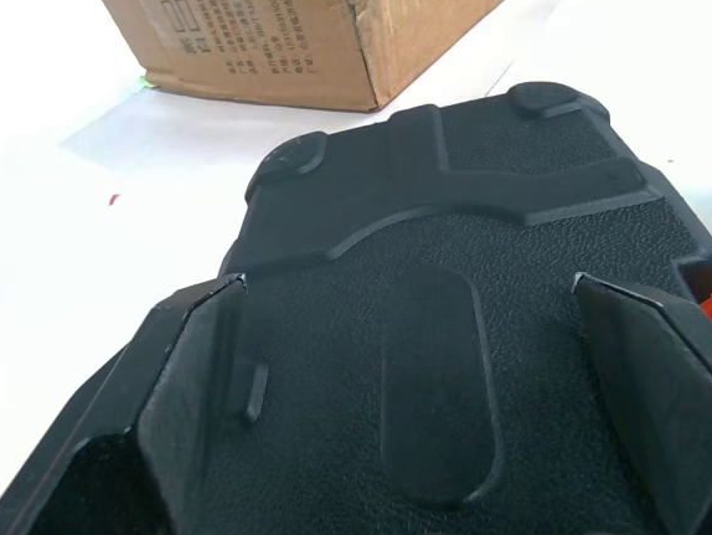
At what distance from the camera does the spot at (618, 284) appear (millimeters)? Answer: Maybe 84 millimeters.
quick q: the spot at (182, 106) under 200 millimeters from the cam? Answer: No
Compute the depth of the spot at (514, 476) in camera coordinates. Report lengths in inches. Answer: 3.1 inches.
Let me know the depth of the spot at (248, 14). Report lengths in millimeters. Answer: Somewhere near 320 millimeters.
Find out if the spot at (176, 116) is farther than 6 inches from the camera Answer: Yes
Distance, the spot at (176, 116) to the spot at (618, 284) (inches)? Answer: My estimate is 14.7 inches.
